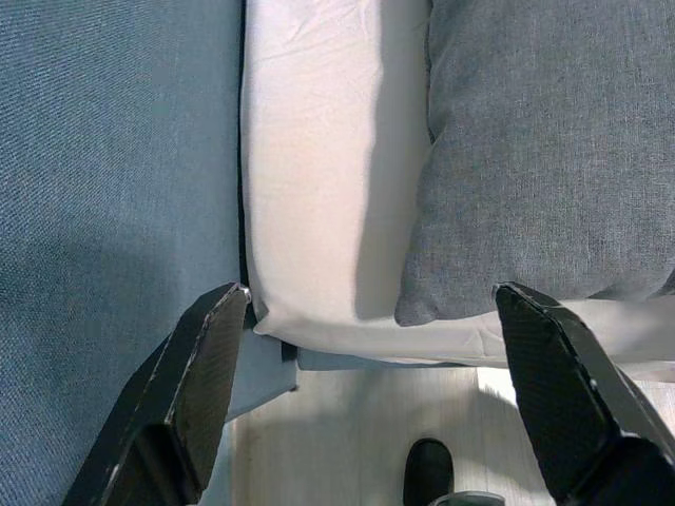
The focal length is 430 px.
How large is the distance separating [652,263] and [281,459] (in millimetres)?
634

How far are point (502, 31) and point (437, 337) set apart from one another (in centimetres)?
20.7

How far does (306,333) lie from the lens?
0.34 metres

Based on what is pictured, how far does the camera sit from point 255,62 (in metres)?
0.41

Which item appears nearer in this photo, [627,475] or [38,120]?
[627,475]

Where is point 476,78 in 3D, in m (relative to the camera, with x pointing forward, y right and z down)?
(0.265, 0.085, -0.105)

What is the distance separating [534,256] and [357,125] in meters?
0.20

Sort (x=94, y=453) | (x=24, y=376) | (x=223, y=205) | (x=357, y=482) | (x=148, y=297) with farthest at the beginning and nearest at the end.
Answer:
1. (x=357, y=482)
2. (x=223, y=205)
3. (x=148, y=297)
4. (x=24, y=376)
5. (x=94, y=453)

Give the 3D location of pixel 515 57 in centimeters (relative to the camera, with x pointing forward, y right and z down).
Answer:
(25.2, 10.4, -11.2)

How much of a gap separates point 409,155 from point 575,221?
0.525 ft

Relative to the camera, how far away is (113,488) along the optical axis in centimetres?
5.9

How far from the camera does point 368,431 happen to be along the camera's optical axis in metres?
0.69

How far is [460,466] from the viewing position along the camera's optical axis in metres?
0.65

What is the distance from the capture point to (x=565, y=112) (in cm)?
22.9

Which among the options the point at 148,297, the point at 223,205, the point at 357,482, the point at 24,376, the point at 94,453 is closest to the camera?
the point at 94,453

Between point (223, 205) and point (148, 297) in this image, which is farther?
point (223, 205)

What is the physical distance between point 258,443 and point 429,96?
2.019 feet

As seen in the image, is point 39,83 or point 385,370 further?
point 385,370

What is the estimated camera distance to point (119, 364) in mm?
191

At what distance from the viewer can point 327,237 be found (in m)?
0.34

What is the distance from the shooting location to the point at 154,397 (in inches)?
2.71

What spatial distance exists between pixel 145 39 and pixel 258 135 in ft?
0.52

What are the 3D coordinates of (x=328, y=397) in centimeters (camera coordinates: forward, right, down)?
(70.5, -1.9, 25.2)
